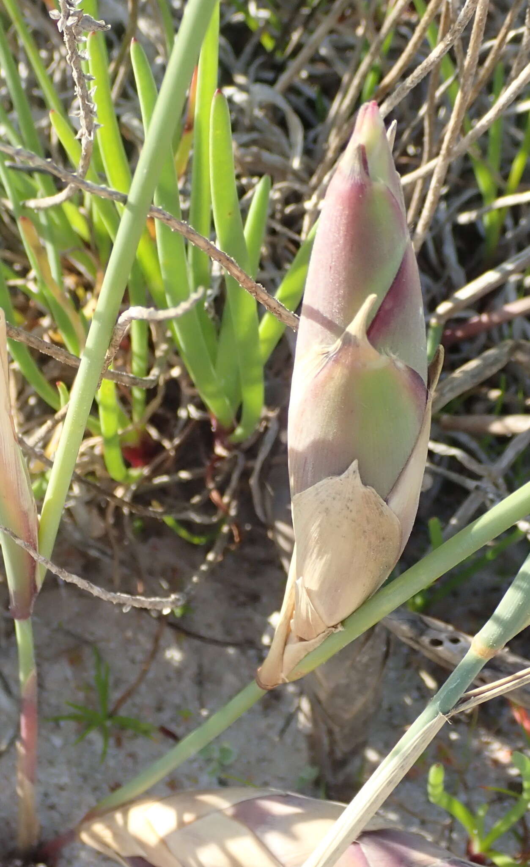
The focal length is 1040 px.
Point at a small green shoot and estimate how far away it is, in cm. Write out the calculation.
Pixel: (102, 711)
Endpoints: (94, 647), (144, 737)
Size in pixels = sqrt((144 - 94)**2 + (737 - 647)**2) = 103 px
True size ~ 1.0 cm
Distance = focal length * true size / size in pixels = 1040 * 1.0 / 103 = 10.1 cm
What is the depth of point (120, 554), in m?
0.111
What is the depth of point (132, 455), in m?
0.107
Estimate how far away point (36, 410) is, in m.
0.110
